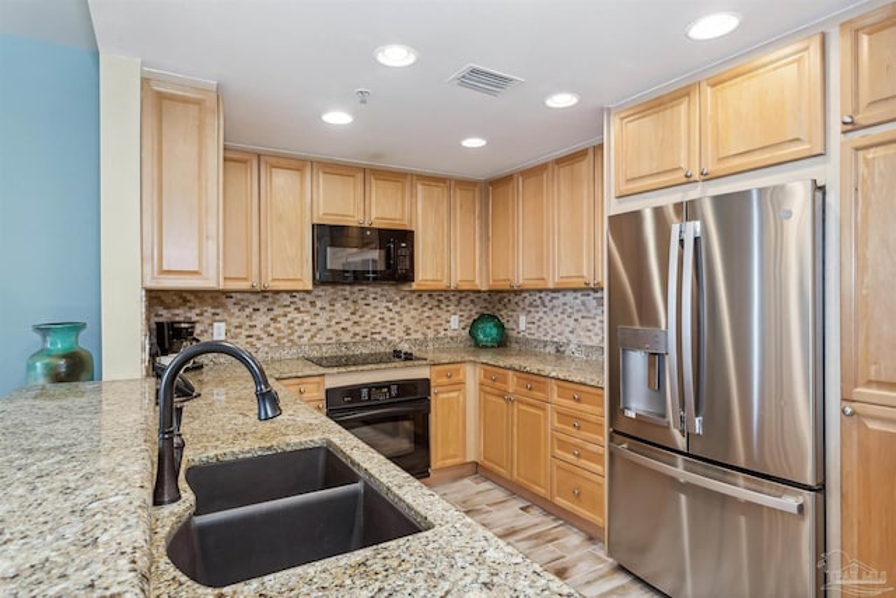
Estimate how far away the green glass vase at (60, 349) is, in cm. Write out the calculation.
Edges: (26, 362), (93, 361)
Real size ≈ 25.0 cm
Apparent size = √((93 - 26)² + (362 - 361)²) = 67 px
Focal length ≈ 480 px
Depth = focal length · real size / apparent size = 480 · 25.0 / 67 = 179.1 cm
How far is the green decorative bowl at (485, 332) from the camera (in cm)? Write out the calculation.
Edges: (469, 330), (505, 330)
Real size ≈ 30.3 cm
Apparent size = 505 - 469 = 36 px
Depth = focal length · real size / apparent size = 480 · 30.3 / 36 = 404.0 cm
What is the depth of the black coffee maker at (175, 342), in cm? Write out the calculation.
Edges: (154, 339), (200, 339)
Real size ≈ 25.7 cm
Apparent size = 200 - 154 = 46 px
Depth = focal length · real size / apparent size = 480 · 25.7 / 46 = 268.2 cm
